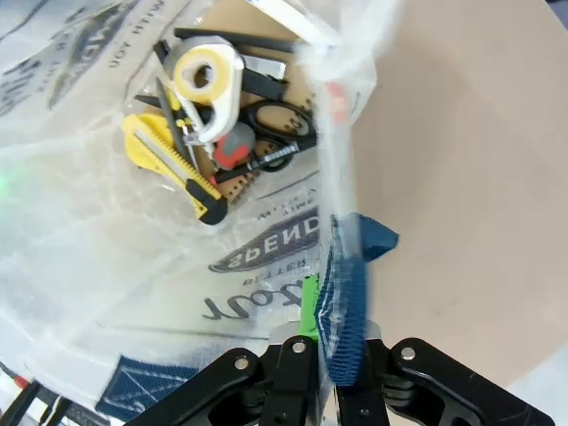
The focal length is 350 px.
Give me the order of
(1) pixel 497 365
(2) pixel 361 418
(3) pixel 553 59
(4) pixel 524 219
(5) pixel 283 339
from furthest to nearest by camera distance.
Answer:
(1) pixel 497 365 → (4) pixel 524 219 → (3) pixel 553 59 → (5) pixel 283 339 → (2) pixel 361 418

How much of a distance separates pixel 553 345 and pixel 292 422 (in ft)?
1.83

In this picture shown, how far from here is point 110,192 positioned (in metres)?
0.33

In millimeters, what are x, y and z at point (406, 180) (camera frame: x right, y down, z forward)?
(129, -34, 356)

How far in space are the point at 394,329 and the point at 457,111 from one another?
0.28 metres

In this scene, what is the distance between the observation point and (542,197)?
1.099 ft

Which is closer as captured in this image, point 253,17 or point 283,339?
point 283,339

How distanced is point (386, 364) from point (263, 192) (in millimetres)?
278

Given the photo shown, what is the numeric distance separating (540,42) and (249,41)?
0.31 meters

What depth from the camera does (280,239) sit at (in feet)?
0.82

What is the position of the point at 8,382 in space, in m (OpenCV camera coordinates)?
(-0.838, 0.506, 0.737)

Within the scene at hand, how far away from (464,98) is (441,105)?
0.03m

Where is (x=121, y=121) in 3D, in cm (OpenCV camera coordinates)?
(-16.9, -9.5, 33.4)

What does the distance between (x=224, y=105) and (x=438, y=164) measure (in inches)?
8.77

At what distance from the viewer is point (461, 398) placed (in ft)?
0.24

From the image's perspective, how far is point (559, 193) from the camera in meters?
0.33

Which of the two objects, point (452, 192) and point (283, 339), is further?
point (452, 192)

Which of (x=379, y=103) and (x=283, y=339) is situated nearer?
(x=283, y=339)

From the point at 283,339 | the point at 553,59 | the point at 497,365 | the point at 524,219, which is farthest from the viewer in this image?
the point at 497,365

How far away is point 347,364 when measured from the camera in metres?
0.09

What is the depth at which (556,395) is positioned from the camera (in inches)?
17.27

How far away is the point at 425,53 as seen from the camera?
0.30 metres

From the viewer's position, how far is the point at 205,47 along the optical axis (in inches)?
11.40
